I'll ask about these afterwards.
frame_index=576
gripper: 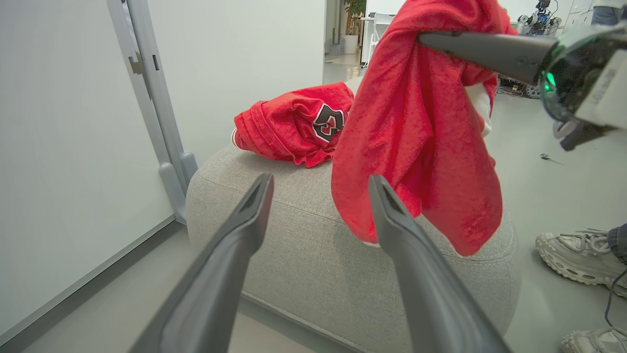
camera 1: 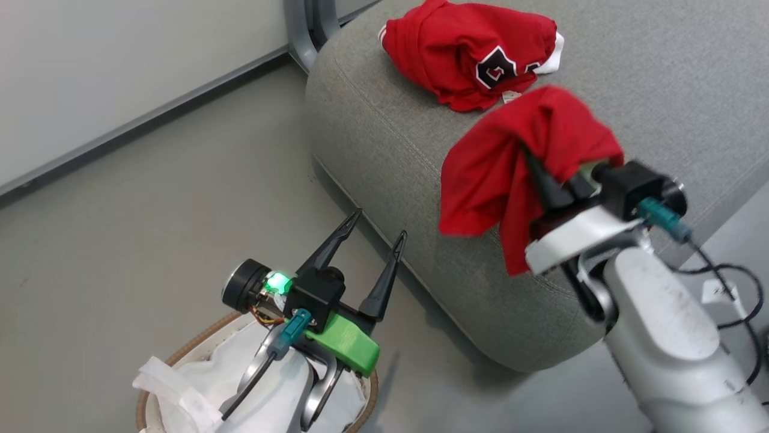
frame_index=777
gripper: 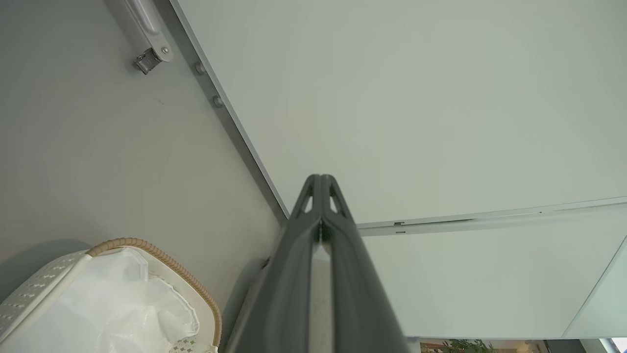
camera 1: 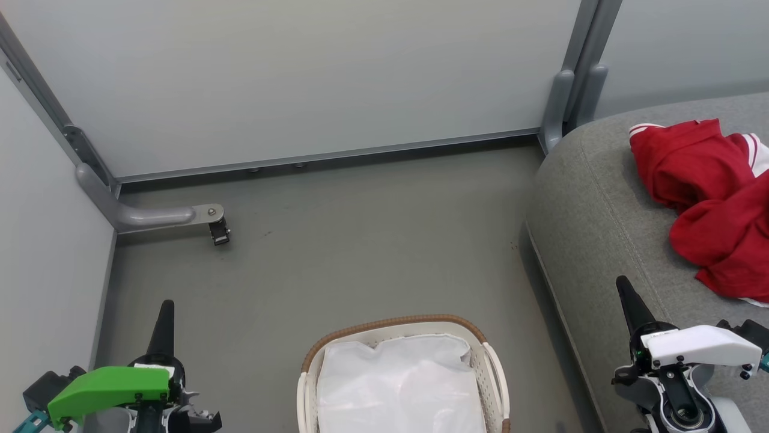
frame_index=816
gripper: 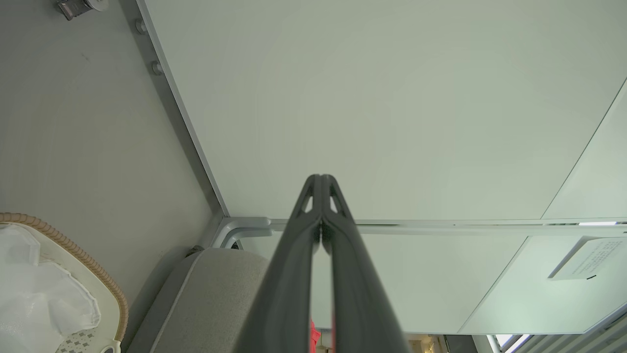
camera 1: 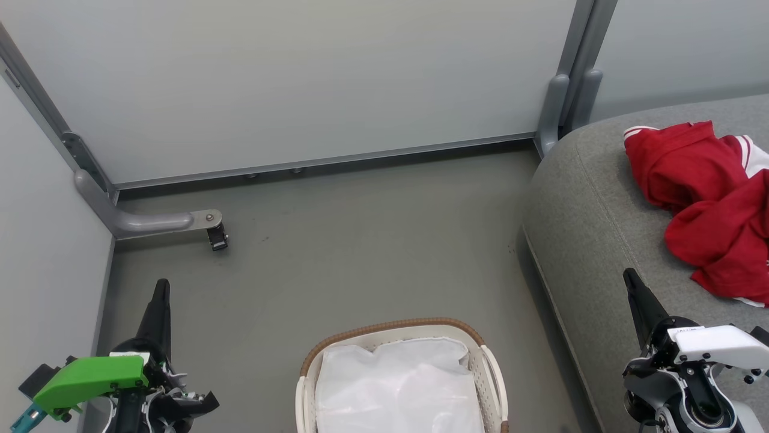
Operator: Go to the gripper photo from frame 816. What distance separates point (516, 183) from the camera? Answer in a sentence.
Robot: The depth of point (516, 183) is 0.673 m.
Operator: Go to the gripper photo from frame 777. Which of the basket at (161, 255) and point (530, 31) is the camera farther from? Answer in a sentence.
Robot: In terms of distance to the camera, between the basket at (161, 255) and point (530, 31) the larger belongs to point (530, 31).
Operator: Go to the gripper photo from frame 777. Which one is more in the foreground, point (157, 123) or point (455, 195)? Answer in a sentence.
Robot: Measured from the camera, the closer of point (157, 123) and point (455, 195) is point (157, 123).
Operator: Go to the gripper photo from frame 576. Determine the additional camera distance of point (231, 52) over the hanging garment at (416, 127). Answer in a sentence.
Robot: The additional distance from the camera to point (231, 52), beyond the hanging garment at (416, 127), is 0.531 m.
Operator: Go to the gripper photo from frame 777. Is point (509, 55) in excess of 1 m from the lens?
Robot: nope
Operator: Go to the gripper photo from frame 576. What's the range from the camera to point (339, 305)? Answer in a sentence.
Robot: Point (339, 305) is at a depth of 0.322 m.
